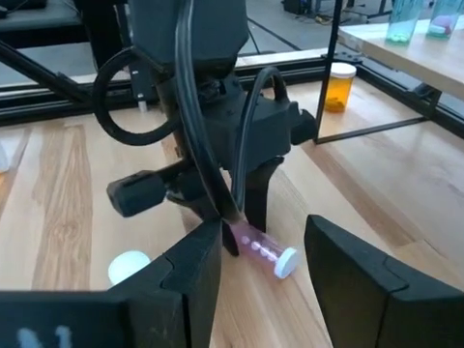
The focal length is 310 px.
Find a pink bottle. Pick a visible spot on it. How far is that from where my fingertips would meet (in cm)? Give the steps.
Where the fingertips would meet: at (265, 229), depth ≈ 10.9 cm
Pink bottle: at (279, 259), depth ≈ 26.0 cm
Ahead = object depth - fingertip depth = 26.0 - 10.9 = 15.1 cm
Right of the fingertips ≈ 2.6 cm
Down from the fingertips ≈ 5.1 cm
Total distance = √(ahead² + right² + down²) = √(15.1² + 2.6² + 5.1²) = 16.1 cm
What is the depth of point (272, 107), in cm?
20.3
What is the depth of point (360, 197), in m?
0.343
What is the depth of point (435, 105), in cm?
47.3
